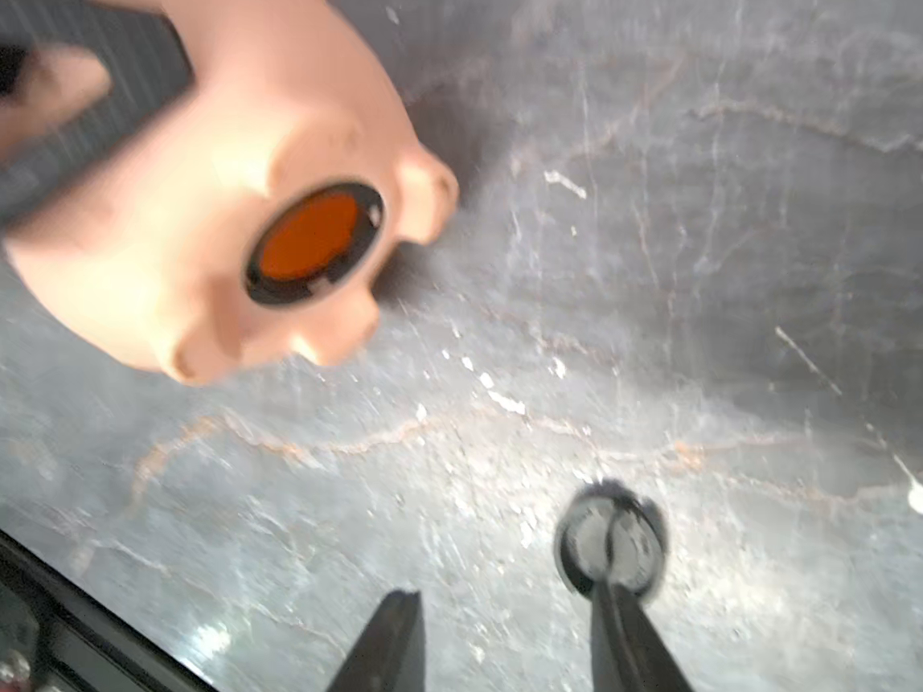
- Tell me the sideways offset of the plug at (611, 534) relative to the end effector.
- Right by 3.0 centimeters
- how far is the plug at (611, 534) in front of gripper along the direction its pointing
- 6.8 centimeters
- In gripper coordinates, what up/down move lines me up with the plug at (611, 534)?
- Down by 5.6 centimeters
